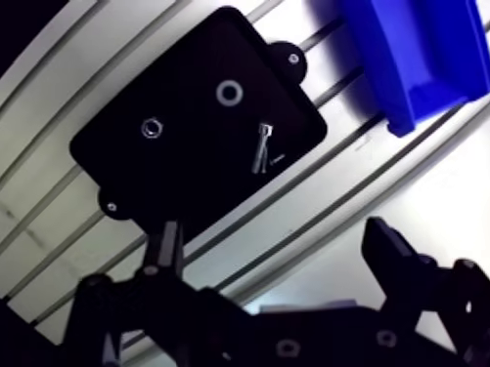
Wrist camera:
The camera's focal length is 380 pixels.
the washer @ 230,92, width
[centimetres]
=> 2.3 centimetres
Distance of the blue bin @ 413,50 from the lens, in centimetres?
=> 31.2 centimetres
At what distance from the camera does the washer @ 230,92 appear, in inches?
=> 12.8 inches
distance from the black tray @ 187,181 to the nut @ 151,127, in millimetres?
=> 61 millimetres
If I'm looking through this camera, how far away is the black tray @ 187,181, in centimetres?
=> 35.3 centimetres
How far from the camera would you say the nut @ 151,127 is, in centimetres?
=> 33.3 centimetres
